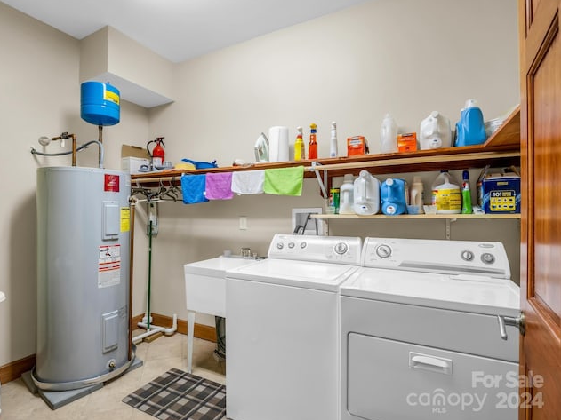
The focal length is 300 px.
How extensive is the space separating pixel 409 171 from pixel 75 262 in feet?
7.75

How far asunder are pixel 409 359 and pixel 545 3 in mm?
1237

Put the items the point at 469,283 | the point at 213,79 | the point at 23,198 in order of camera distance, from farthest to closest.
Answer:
the point at 213,79 > the point at 23,198 > the point at 469,283

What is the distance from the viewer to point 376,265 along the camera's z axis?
1818mm

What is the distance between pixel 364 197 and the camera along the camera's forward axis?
6.14 ft

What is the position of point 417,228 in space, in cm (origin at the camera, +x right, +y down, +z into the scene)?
(93, 13, 202)

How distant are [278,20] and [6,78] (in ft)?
6.96

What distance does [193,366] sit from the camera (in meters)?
2.39

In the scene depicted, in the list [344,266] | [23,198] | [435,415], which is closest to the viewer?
[435,415]

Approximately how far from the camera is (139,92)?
2.88m

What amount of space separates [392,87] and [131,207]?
2.19 meters

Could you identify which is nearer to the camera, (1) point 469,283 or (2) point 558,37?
(2) point 558,37

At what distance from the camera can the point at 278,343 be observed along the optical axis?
154 cm

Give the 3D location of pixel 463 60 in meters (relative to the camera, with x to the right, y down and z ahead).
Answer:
(1.18, -0.96, 1.92)

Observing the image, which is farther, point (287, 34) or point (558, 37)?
point (287, 34)

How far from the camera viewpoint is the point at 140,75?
8.98 feet

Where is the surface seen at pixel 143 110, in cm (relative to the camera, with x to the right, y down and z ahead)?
(-151, -109, 325)

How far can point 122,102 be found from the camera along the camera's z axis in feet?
9.87

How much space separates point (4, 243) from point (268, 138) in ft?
7.08

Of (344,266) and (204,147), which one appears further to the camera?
(204,147)

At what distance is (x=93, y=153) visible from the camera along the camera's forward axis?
2.78m

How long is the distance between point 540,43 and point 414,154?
3.86 ft

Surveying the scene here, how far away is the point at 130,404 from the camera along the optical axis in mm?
1909
